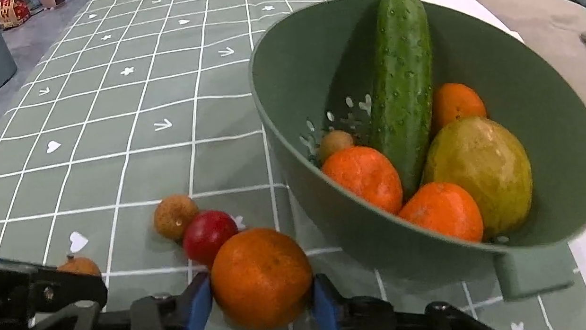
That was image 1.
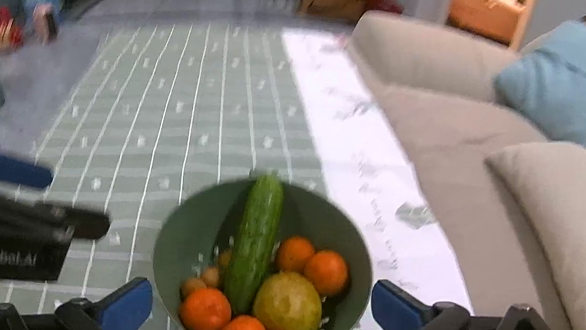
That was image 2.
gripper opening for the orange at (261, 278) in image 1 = 0.039 m
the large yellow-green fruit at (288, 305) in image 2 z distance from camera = 0.295 m
